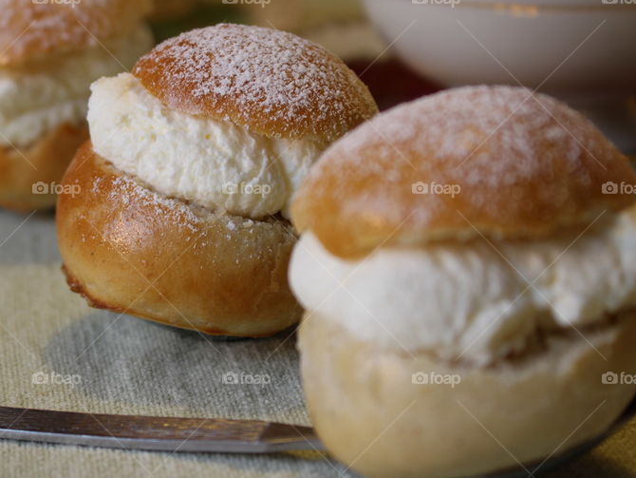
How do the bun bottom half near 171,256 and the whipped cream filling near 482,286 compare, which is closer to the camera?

the whipped cream filling

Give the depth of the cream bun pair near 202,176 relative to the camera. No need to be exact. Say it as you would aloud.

twenty-eight centimetres

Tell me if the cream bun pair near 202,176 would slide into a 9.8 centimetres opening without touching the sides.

yes

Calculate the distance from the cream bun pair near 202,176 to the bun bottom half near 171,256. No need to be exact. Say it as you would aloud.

two centimetres

